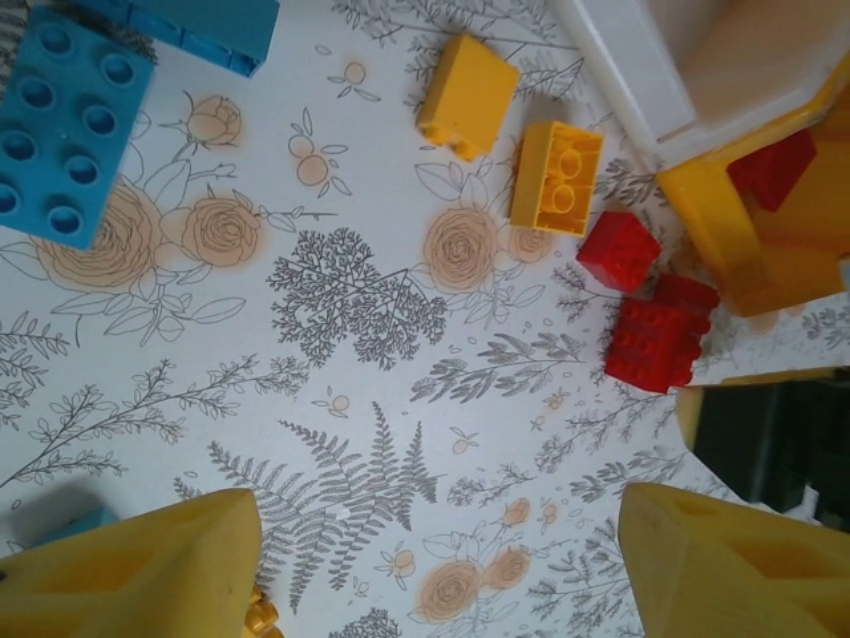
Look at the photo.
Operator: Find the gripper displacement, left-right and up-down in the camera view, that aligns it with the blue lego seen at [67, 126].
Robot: Left by 11.1 cm / up by 5.7 cm.
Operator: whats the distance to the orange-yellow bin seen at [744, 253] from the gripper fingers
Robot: 26.2 cm.
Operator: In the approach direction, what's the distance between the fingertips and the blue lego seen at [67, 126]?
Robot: 9.3 cm.
